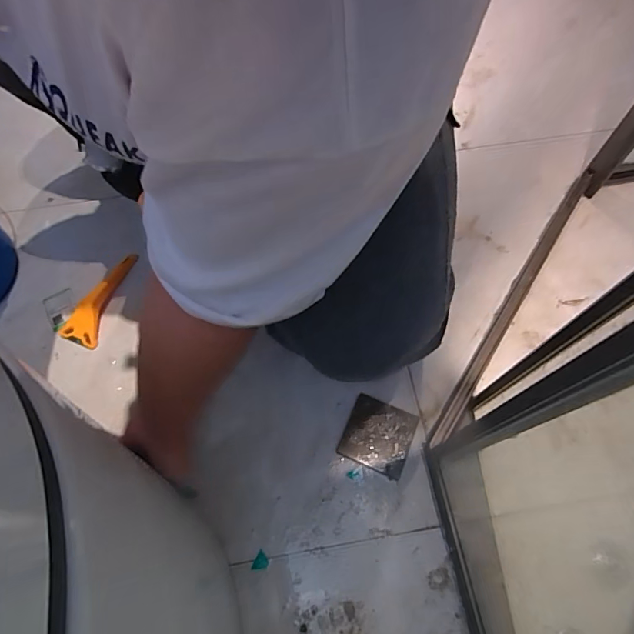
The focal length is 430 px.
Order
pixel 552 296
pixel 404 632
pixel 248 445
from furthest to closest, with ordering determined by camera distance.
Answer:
pixel 552 296 > pixel 248 445 > pixel 404 632

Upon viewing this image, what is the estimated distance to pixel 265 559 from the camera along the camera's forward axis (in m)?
0.53

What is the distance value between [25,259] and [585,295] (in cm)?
92.5

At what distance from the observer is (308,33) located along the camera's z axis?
130 millimetres

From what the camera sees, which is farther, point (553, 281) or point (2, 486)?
point (553, 281)

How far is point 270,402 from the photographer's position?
24.21 inches

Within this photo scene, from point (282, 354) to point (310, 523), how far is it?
0.23 m

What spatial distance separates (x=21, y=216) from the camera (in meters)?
0.78

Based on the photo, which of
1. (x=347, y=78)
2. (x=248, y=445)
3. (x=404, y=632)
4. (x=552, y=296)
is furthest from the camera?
(x=552, y=296)

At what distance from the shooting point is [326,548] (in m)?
0.53

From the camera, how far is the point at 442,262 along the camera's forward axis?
36.7cm

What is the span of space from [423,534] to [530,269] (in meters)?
0.43

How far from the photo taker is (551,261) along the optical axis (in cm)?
71.7

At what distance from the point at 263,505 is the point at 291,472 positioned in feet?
0.18

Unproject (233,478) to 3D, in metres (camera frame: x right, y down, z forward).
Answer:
(-0.111, 0.216, 0.571)

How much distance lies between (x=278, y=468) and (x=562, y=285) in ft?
1.75

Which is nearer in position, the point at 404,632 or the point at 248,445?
the point at 404,632

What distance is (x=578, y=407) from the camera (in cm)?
26.9

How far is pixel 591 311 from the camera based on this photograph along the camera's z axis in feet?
1.07

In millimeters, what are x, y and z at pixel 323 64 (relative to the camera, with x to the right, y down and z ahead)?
(2, -81, 137)

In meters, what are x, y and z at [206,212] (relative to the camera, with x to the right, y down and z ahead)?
(-0.056, -0.053, 0.217)

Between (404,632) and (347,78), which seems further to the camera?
(404,632)
